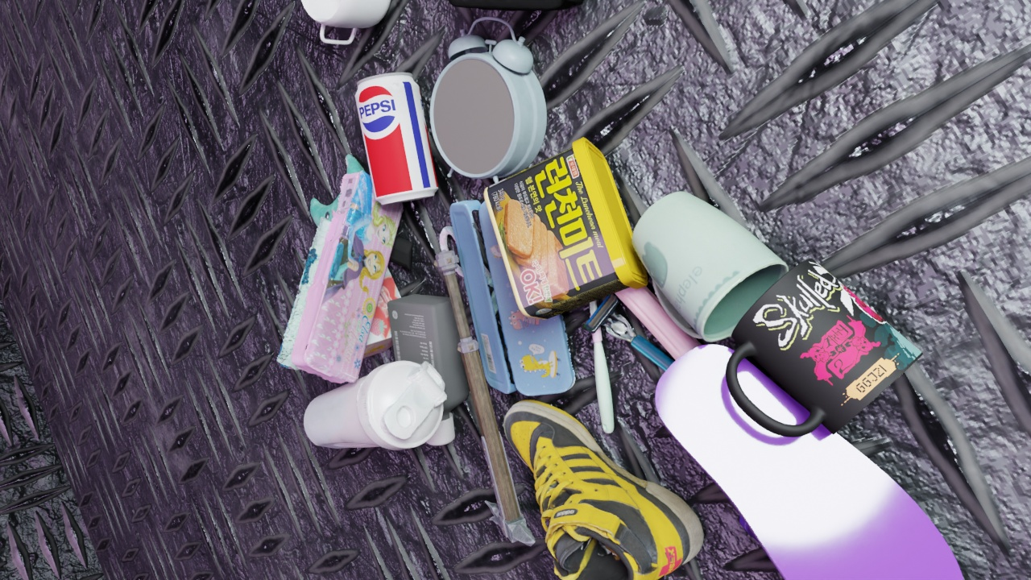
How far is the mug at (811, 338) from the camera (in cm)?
52.9
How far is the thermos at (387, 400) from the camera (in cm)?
84.8
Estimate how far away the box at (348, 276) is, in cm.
82.7
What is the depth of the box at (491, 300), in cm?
75.1
